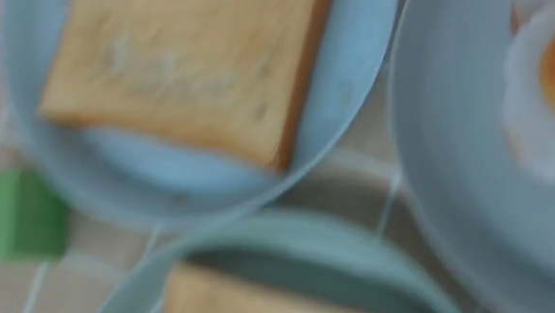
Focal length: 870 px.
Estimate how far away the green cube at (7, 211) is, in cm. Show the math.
Physical span ≈ 3.7 cm
Edges: (7, 171), (7, 259)
Span in the image = 259 − 171 = 88 px
Depth = focal length × physical span / span in the image = 870 × 3.7 / 88 = 36.6 cm
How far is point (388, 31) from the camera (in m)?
0.328
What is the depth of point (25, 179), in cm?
36.6
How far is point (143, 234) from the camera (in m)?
0.376
